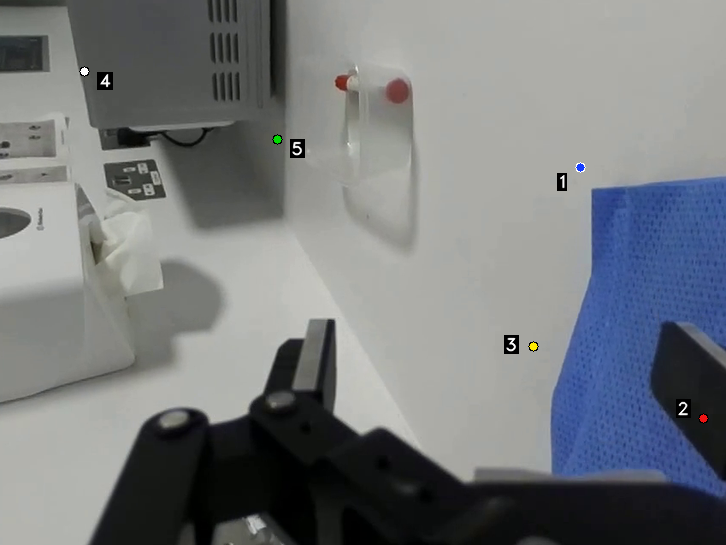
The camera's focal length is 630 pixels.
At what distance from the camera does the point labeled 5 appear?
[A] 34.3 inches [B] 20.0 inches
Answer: [A] 34.3 inches
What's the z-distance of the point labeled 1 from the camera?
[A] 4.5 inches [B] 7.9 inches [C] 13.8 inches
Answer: [C] 13.8 inches
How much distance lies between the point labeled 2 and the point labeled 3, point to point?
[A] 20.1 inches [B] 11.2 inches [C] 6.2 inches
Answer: [B] 11.2 inches
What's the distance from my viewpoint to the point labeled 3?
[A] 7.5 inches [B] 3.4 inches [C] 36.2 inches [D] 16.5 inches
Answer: [D] 16.5 inches
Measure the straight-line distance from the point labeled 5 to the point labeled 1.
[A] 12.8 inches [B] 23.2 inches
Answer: [B] 23.2 inches
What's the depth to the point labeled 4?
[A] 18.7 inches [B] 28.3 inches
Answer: [B] 28.3 inches
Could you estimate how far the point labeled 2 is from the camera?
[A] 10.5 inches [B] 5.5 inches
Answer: [B] 5.5 inches
